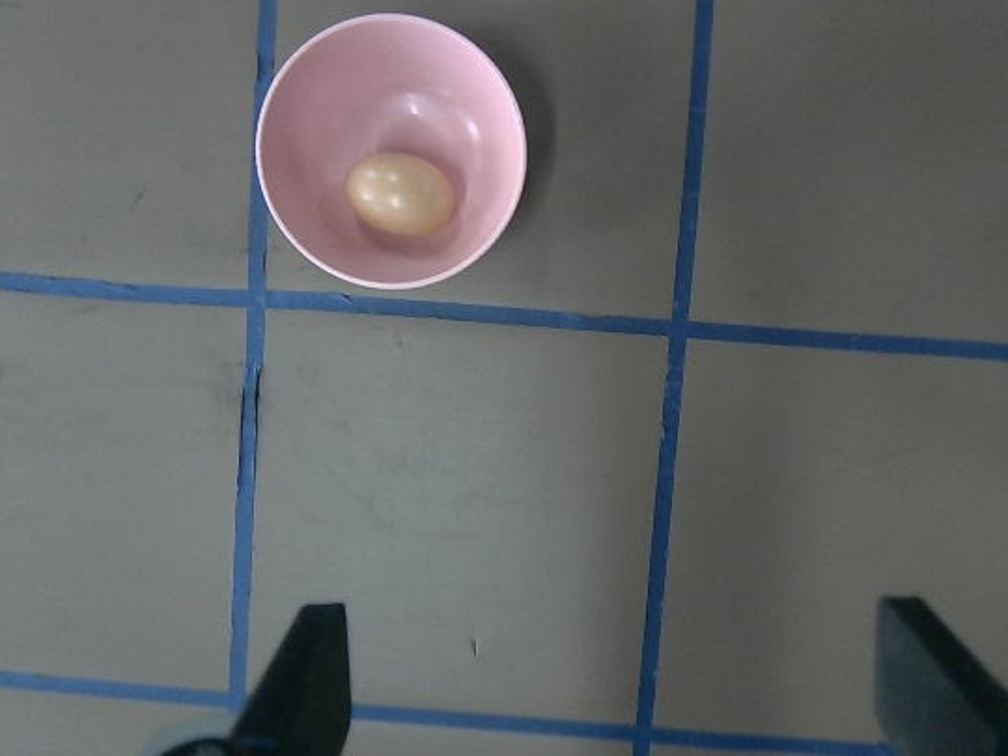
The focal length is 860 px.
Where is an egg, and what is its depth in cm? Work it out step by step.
Position in the image: (400, 195)
Edges: (348, 196), (454, 196)
Span in the image = 454 - 348 = 106 px
Physical span ≈ 5.7 cm
Distance from the camera = focal length · physical span / span in the image = 860 · 5.7 / 106 = 46.2 cm
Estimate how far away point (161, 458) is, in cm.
50.0
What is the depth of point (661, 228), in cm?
48.5
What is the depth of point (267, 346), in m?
0.49
